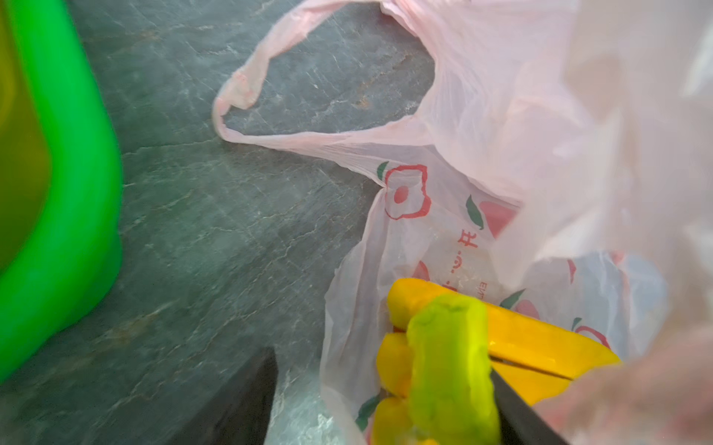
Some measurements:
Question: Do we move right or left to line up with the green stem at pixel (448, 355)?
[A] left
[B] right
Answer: [B]

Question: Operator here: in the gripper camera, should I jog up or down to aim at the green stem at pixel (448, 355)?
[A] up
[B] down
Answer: [A]

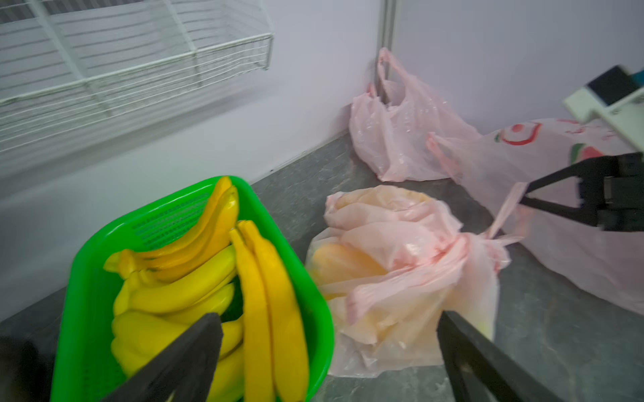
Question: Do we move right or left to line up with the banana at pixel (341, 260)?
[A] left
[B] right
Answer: [B]

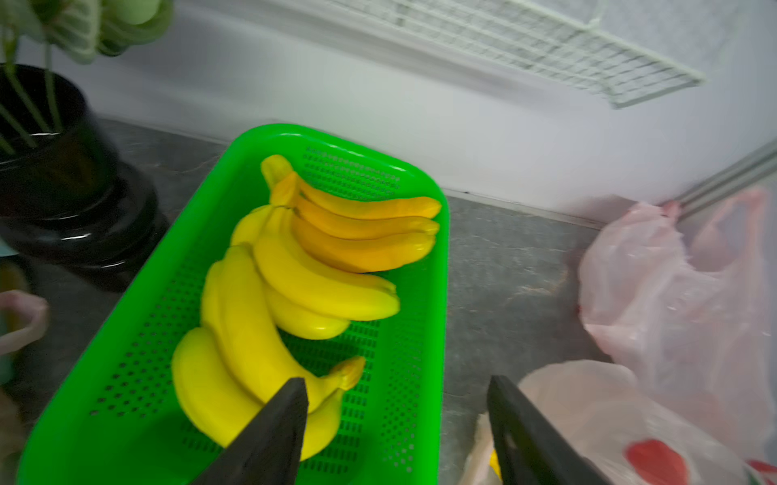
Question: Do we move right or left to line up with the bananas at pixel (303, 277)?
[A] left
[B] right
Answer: [A]

